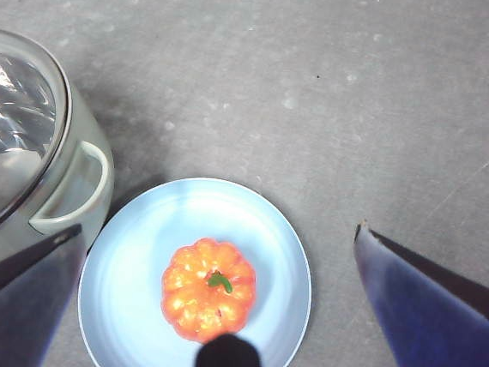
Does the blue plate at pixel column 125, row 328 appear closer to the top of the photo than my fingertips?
no
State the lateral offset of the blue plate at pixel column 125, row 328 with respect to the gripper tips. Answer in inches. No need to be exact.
3 in left
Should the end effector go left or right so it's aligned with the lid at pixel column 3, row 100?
left
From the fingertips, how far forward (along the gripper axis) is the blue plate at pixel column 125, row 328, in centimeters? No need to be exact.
15 cm
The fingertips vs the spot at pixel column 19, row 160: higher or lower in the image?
lower
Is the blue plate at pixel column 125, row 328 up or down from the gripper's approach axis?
down
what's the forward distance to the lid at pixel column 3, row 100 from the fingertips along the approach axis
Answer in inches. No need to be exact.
11 in
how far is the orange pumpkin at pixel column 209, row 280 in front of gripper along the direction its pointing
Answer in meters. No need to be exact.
0.13 m
